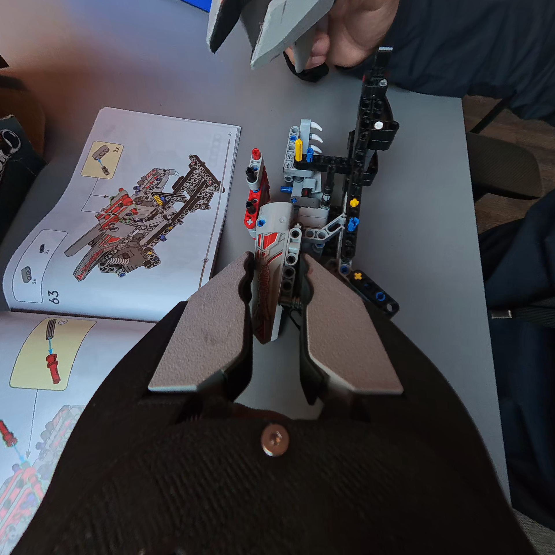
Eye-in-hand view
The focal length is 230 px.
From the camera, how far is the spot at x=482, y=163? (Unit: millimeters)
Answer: Roughly 350 mm from the viewpoint.
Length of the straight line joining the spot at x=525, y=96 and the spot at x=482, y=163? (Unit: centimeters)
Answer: They're about 9.0 cm apart.
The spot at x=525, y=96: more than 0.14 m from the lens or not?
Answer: Yes.
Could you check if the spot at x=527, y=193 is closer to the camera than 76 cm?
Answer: Yes.
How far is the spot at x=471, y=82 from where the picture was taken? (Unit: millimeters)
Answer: Looks like 264 mm.
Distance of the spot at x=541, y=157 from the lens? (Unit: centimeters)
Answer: The depth is 142.8 cm.
